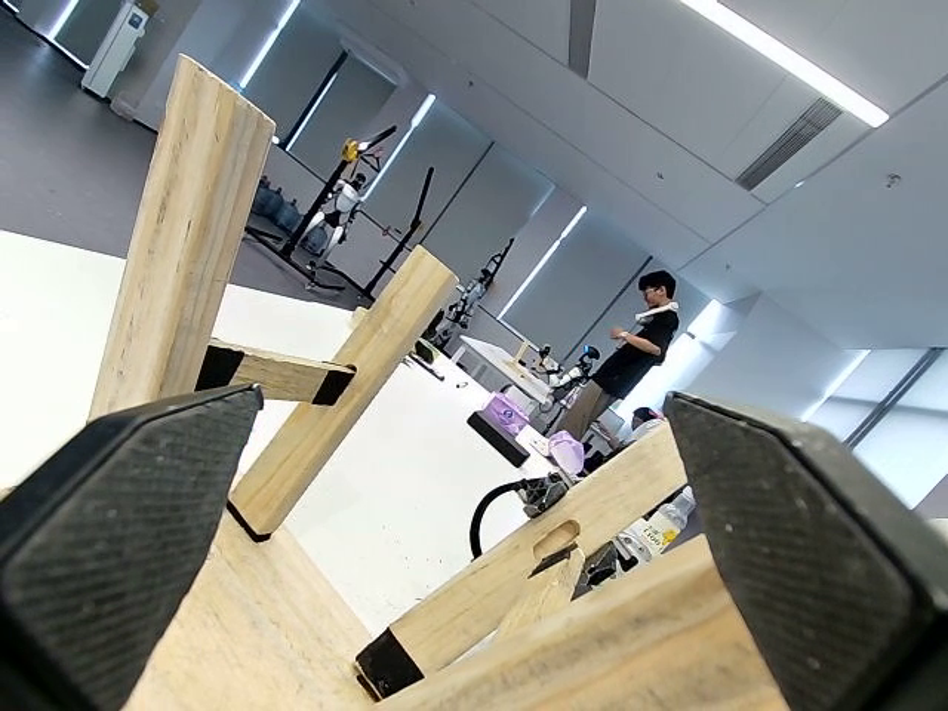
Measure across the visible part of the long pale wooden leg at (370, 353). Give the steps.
True span ~ 21.7 cm
Endpoints: (244, 523), (439, 262)
Apparent span = sqrt((439 - 244)**2 + (523 - 262)**2) = 326 px
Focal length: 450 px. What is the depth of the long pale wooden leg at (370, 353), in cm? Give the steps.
Distance from the camera = focal length * true span / apparent span = 450 * 21.7 / 326 = 30.0 cm
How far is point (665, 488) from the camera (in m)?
0.27
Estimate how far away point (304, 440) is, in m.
0.30
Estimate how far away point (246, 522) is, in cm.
30.6
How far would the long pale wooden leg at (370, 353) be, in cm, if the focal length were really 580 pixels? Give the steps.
Distance from the camera = focal length * true span / apparent span = 580 * 21.7 / 326 = 38.6 cm
